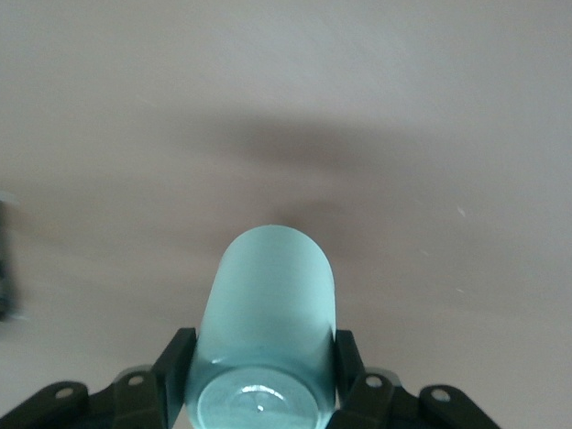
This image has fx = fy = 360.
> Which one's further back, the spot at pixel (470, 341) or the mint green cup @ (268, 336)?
the spot at pixel (470, 341)
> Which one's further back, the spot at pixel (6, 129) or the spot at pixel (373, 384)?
the spot at pixel (6, 129)
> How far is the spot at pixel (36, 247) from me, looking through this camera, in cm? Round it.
35 cm
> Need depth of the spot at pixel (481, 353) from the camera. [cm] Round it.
36 cm
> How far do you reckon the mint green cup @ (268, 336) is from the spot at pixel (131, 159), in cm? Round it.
25 cm
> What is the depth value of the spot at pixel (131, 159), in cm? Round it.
31 cm
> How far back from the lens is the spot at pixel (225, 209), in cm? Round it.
32 cm
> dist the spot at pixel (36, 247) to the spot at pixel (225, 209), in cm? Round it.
20 cm
